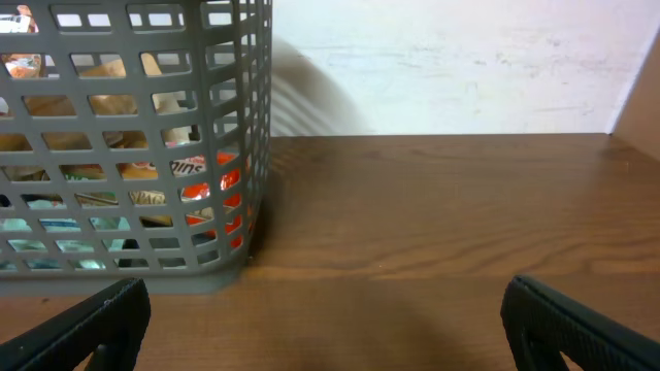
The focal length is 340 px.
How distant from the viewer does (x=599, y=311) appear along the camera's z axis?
289mm

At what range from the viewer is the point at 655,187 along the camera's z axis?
0.463 metres

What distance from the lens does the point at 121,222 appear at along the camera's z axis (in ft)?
0.826

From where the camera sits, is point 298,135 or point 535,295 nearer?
point 535,295

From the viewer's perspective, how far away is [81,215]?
0.772ft

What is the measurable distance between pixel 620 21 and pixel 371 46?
1.318 ft

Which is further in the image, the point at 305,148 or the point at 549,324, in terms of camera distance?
the point at 305,148

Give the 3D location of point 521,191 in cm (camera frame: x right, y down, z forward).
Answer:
(26.6, 1.0, 45.6)

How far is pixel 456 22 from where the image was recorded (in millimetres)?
531

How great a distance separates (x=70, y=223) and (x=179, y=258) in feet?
0.271

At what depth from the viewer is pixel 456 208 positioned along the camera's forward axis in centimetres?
42.3

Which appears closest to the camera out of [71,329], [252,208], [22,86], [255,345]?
[71,329]

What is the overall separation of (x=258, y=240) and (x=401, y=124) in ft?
1.209

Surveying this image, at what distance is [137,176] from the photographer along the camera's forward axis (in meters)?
0.230

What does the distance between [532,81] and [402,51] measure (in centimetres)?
24.1

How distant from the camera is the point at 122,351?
8.2cm

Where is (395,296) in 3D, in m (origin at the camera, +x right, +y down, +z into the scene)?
(0.063, 0.103, 0.305)

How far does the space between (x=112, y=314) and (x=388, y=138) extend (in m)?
0.570

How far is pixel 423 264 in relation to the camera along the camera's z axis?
34.0cm

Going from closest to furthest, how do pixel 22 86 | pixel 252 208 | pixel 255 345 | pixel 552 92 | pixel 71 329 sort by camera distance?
pixel 71 329 < pixel 22 86 < pixel 255 345 < pixel 252 208 < pixel 552 92

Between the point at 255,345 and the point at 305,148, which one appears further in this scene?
the point at 305,148

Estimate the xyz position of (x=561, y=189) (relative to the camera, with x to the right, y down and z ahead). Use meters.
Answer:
(0.325, 0.007, 0.460)

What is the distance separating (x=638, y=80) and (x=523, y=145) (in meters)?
0.229
